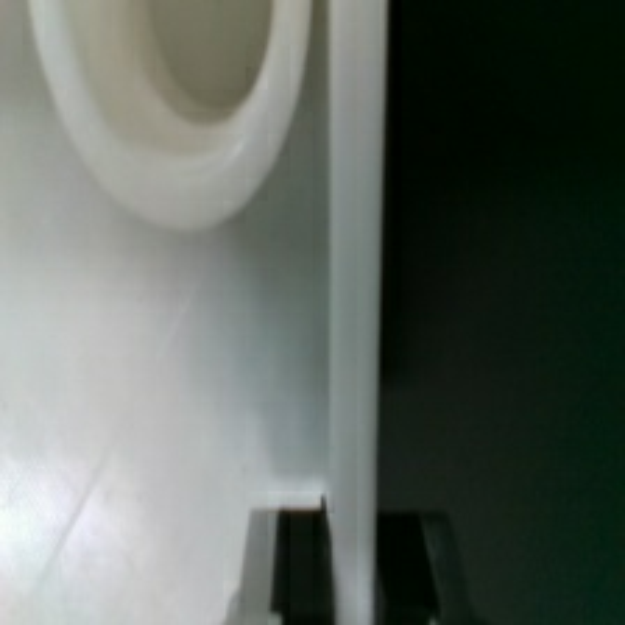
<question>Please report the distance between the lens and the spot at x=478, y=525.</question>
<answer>13.1 cm</answer>
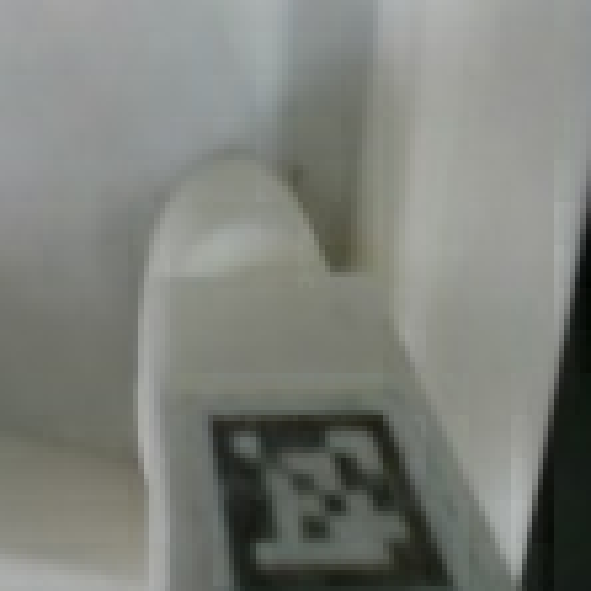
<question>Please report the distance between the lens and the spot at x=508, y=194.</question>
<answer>12.7 cm</answer>
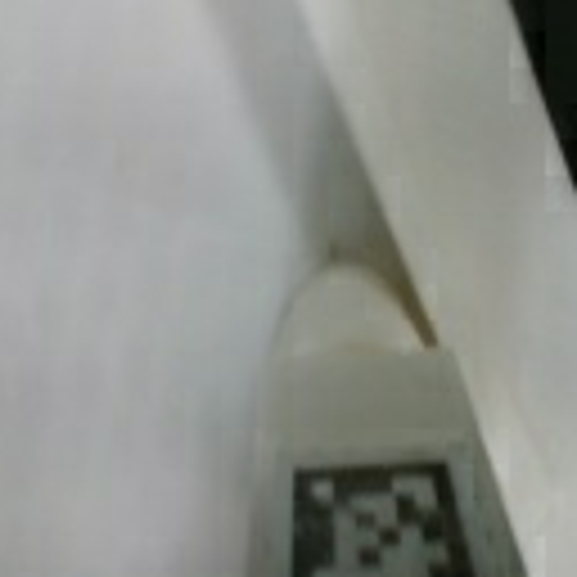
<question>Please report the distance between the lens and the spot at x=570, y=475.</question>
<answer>12.7 cm</answer>
